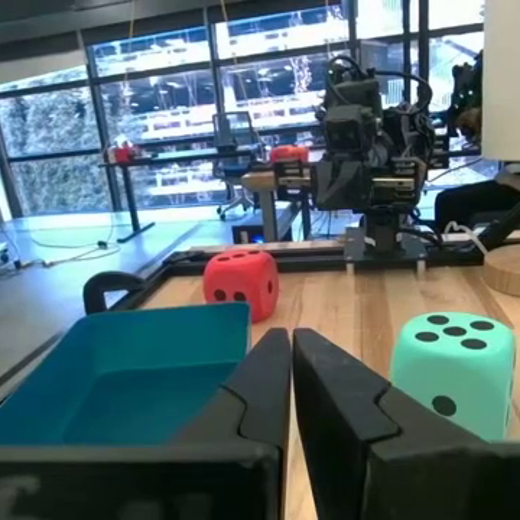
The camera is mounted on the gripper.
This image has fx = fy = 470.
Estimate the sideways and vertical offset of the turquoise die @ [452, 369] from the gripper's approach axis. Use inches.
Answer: right 5.2 in; down 5.0 in
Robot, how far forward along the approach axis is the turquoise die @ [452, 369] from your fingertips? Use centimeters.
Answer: 18.7 cm
